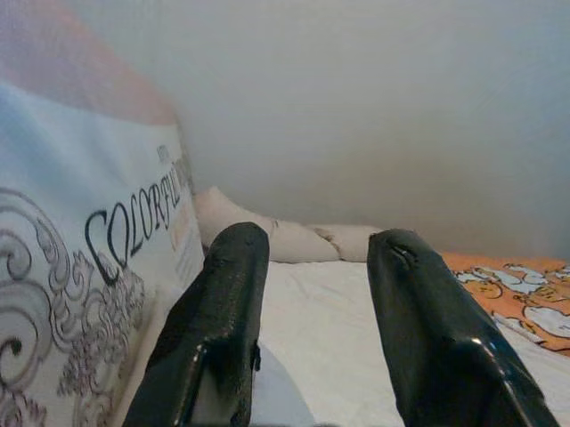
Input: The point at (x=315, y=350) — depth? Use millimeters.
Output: Looks like 675 millimeters.
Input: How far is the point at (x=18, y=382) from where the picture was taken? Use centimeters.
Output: 14.6 centimeters.
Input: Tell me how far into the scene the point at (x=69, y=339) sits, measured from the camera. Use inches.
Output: The camera is 7.3 inches from the point at (x=69, y=339).
